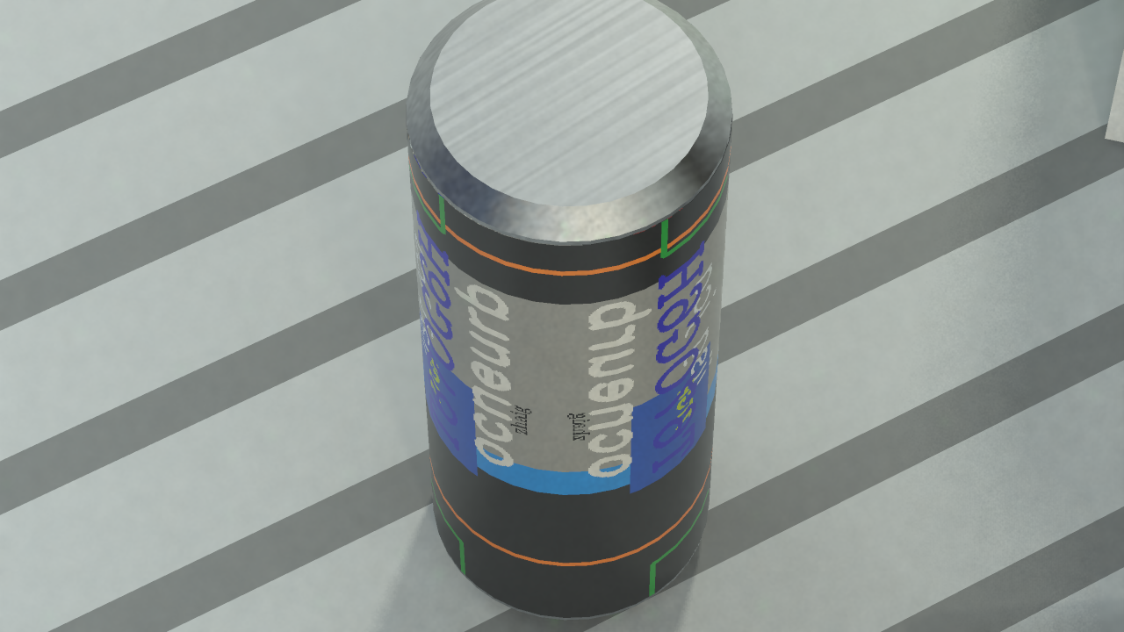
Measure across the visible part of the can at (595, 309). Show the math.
Physical span: about 5.2 cm
Opposite edges: (419, 309), (720, 309)
Span in pixels = 720 - 419 = 301 px
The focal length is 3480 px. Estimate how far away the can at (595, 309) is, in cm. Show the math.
Distance = focal length * physical span / span in pixels = 3480 * 5.2 / 301 = 60.1 cm
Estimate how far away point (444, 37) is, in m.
0.569
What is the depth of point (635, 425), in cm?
60.1
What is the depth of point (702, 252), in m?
0.573
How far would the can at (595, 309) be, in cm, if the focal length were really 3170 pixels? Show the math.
Distance = focal length * physical span / span in pixels = 3170 * 5.2 / 301 = 54.8 cm
